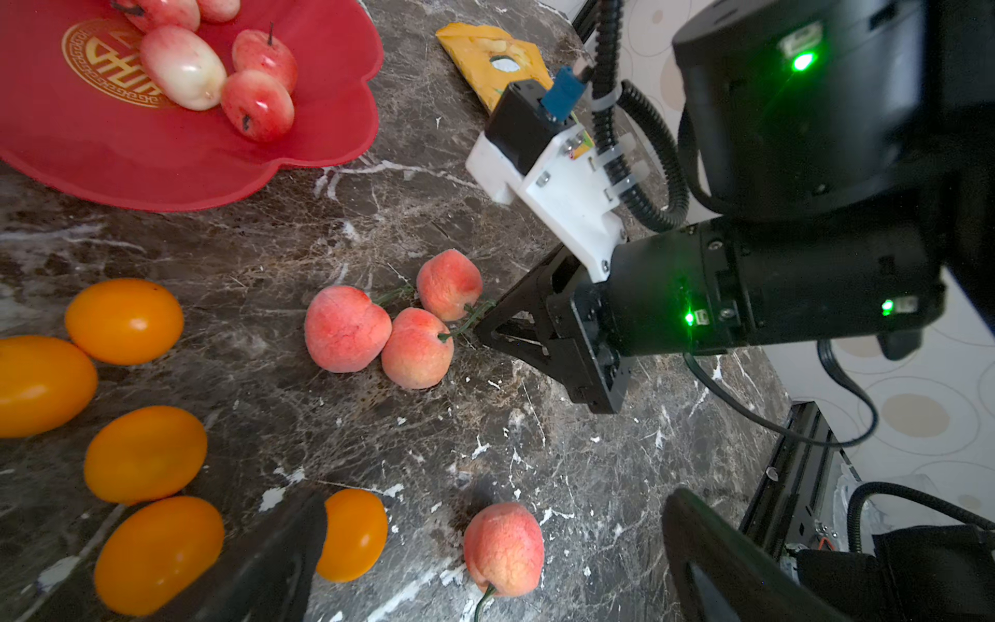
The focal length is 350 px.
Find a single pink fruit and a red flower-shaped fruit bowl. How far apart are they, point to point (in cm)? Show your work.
Single pink fruit: at (503, 550), depth: about 16.8 cm
Red flower-shaped fruit bowl: at (108, 146), depth: about 17.6 cm
Offset across the image: about 27.3 cm
Depth offset = 17.6 - 16.8 = 0.8 cm
Distance = sqrt(offset across the image^2 + depth offset^2) = sqrt(27.3^2 + 0.8^2) = 27.3 cm
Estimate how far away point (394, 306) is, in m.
0.23
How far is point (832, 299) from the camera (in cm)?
12.4
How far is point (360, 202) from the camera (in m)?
0.24
